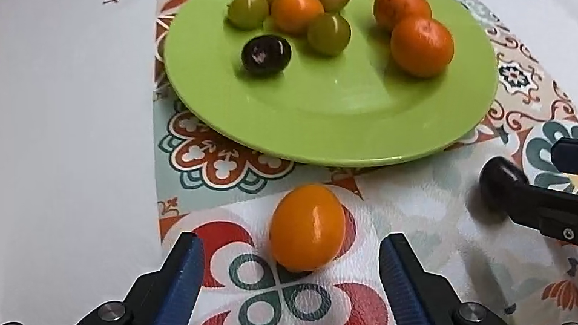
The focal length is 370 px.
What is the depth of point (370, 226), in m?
0.169
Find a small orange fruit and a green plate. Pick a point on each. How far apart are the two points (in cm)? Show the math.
Small orange fruit: at (307, 227), depth ≈ 14.2 cm
Green plate: at (351, 109), depth ≈ 20.5 cm
Difference in the image plane ≈ 5.8 cm
Depth difference = 20.5 - 14.2 = 6.3 cm
Total distance = sqrt(difference in the image plane^2 + depth difference^2) = sqrt(5.8^2 + 6.3^2) = 8.6 cm
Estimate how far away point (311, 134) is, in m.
0.181
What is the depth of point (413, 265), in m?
0.097
